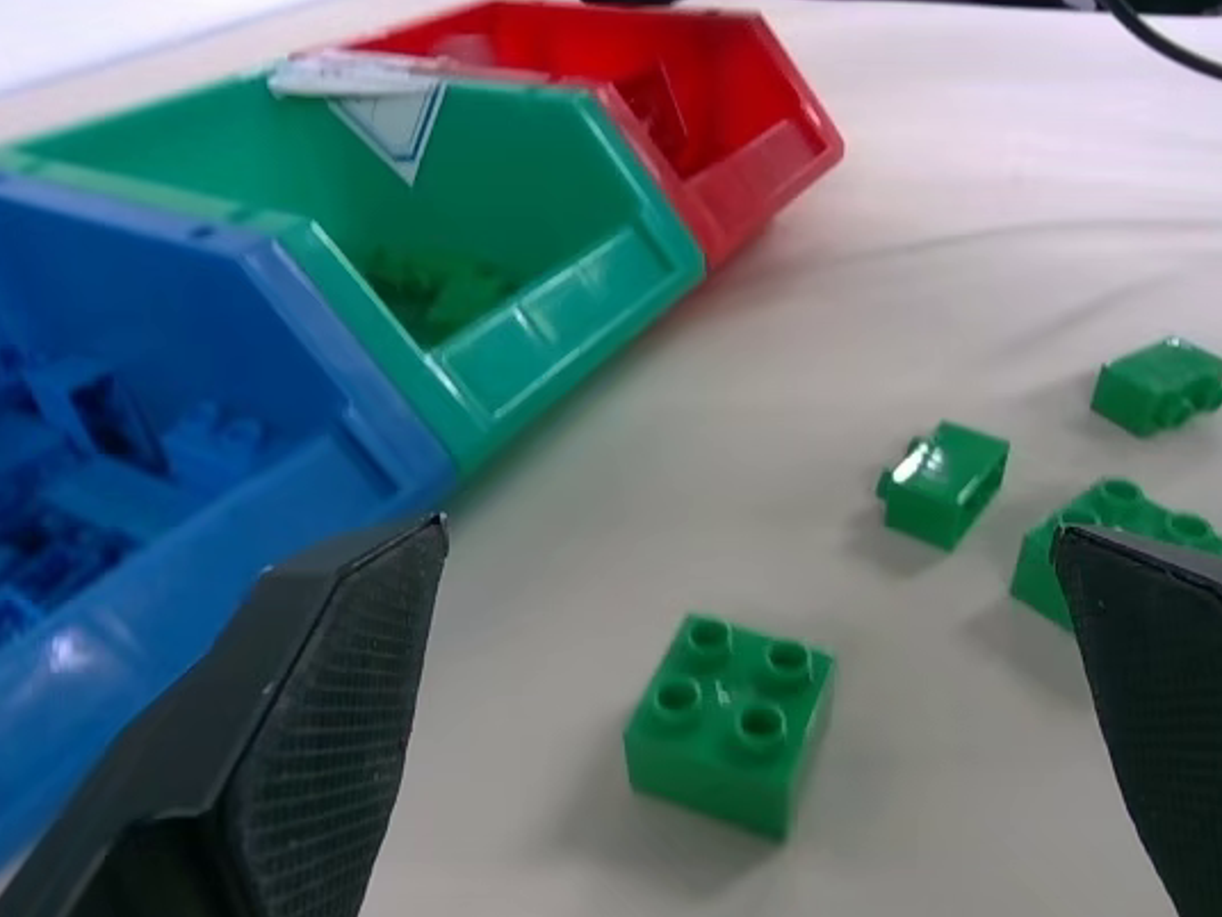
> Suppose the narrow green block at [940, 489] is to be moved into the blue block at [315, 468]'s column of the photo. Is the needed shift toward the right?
no
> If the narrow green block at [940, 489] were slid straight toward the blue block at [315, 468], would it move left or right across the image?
left
